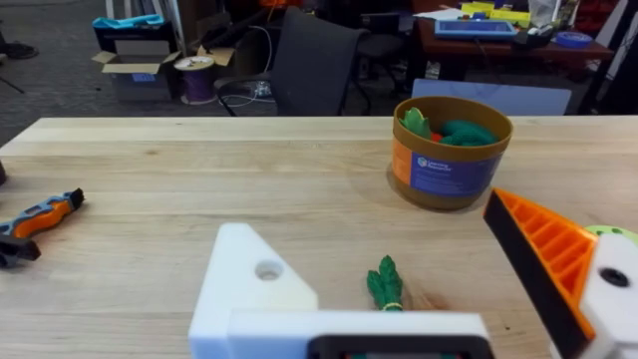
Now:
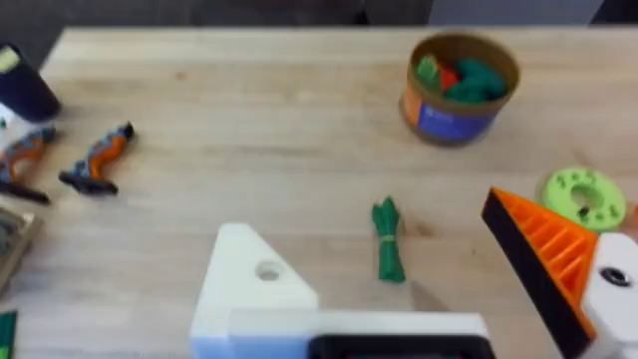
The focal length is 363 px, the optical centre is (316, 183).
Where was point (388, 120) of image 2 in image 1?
[376, 187]
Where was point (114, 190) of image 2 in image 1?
[35, 255]
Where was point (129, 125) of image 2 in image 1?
[78, 190]
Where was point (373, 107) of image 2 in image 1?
[359, 177]
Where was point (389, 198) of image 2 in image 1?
[387, 257]
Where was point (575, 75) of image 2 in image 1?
[563, 149]
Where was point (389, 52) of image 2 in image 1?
[372, 132]
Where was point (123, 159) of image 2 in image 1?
[60, 229]
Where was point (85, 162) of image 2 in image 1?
[10, 224]
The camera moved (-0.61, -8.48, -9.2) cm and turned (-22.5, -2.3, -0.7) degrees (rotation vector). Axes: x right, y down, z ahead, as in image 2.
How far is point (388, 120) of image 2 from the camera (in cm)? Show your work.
Same point in image 1: (376, 187)
Lens distortion: small
With the camera's turn undone = (376, 187) rotated by (22.5, 2.3, 0.7) degrees = (397, 38)
Disparity in y = 38 - 120 = -82 px
Pixels from centre = 38 - 183 = -145 px
Depth = (focal length * move down - pixels from centre * move ahead) / disparity = (363 * (-8.48) - (-145) * (-9.2)) / (-82) = (-3078.24 - 1334) / (-82) = -4412.24 / (-82) = 53.8 cm
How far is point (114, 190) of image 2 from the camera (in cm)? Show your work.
Same point in image 1: (35, 255)
Lens distortion: small
With the camera's turn undone = (35, 255) rotated by (22.5, 2.3, 0.7) degrees = (57, 107)
Disparity in y = 107 - 190 = -83 px
Pixels from centre = 107 - 183 = -76 px
Depth = (focal length * move down - pixels from centre * move ahead) / disparity = (363 * (-8.48) - (-76) * (-9.2)) / (-83) = (-3078.24 - 699.2) / (-83) = -3777.44 / (-83) = 45.5 cm
